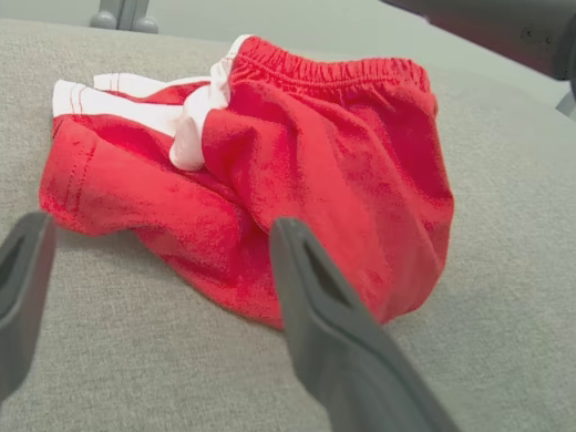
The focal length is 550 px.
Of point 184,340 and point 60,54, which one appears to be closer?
point 184,340

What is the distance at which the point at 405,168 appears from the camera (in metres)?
0.293

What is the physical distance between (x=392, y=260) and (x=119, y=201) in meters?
0.123

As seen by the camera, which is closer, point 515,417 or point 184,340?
point 184,340

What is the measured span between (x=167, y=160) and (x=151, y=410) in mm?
125

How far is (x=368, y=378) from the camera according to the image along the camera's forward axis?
0.253ft

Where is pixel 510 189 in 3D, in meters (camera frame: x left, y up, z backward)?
(-0.163, 0.020, -0.460)

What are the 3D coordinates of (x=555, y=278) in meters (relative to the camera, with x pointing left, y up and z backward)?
(-0.165, -0.039, -0.392)

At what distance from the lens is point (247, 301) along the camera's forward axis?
0.251 meters

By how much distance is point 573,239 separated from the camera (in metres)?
0.442

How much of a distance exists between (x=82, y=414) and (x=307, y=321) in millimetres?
144

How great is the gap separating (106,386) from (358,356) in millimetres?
154

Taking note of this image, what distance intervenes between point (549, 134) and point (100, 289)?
517 mm

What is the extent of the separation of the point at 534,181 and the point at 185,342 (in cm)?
36.1

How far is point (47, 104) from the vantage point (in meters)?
0.313

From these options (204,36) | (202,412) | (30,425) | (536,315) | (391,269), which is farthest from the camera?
(204,36)

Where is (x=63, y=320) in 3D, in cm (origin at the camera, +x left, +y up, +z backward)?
(9.2, -4.4, -21.3)

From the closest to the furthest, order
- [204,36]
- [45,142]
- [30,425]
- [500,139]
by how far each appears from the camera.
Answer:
1. [30,425]
2. [45,142]
3. [500,139]
4. [204,36]

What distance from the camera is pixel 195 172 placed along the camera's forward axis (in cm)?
27.1

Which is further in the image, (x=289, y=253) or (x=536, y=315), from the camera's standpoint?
(x=536, y=315)

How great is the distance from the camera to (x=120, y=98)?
307mm

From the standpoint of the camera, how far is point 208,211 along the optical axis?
0.812 ft

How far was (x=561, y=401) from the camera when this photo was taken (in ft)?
1.035
